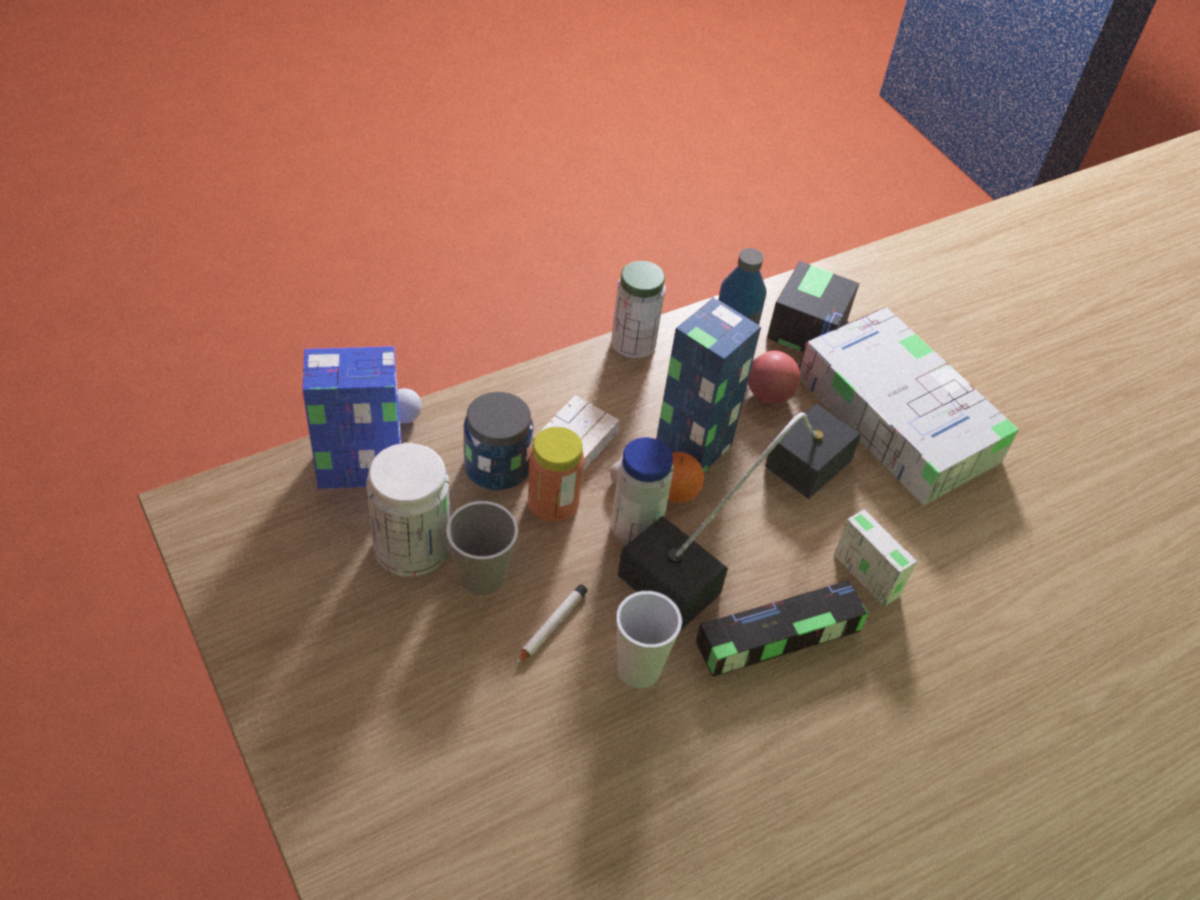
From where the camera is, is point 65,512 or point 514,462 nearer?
point 514,462

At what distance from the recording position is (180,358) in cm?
244.2

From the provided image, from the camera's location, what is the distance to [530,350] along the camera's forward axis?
2529 mm

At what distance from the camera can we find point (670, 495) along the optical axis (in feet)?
4.80

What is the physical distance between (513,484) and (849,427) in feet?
1.36

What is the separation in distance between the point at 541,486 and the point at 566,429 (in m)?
0.07

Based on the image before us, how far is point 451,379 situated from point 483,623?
1156 mm

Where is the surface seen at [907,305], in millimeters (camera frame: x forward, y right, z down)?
(1746, 431, -202)

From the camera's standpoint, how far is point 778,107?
313.0cm

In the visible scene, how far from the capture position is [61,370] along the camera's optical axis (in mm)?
2398

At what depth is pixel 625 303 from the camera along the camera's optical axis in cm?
156.5

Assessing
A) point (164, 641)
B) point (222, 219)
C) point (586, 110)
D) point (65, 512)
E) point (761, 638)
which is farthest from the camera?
point (586, 110)

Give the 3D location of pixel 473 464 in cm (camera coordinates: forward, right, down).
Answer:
(145.6, -14.8, 1.7)

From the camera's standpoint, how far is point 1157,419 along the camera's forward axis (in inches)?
64.67

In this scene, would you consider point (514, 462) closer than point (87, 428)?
Yes

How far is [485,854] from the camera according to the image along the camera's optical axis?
3.947 ft

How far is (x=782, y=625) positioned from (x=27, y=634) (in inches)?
52.30
